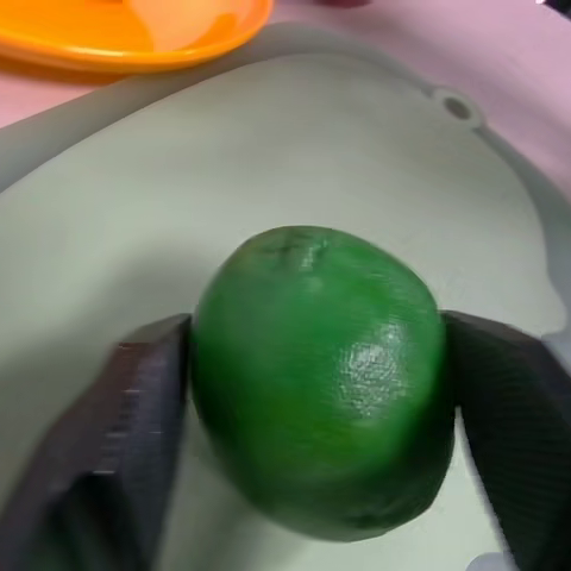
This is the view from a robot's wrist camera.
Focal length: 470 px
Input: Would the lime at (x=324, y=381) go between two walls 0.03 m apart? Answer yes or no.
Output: No.
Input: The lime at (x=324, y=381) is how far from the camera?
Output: 7.7 cm.
